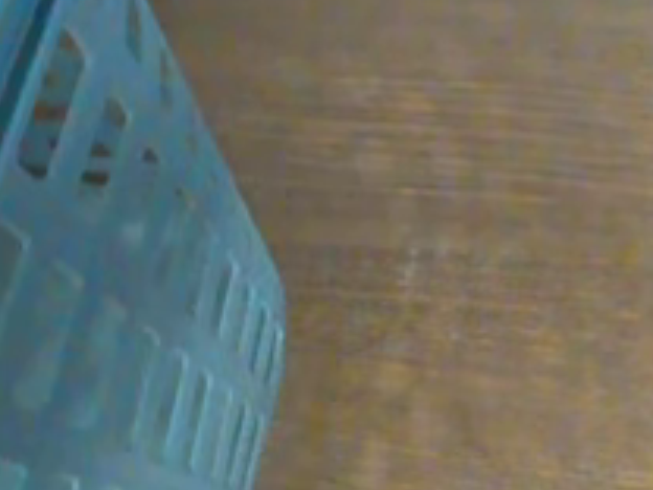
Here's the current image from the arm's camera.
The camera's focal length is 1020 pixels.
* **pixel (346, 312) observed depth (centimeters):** 41
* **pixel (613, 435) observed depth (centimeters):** 37
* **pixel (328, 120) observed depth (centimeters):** 45
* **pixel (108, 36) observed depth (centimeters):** 20
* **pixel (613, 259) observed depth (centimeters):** 39
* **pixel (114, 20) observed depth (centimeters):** 20
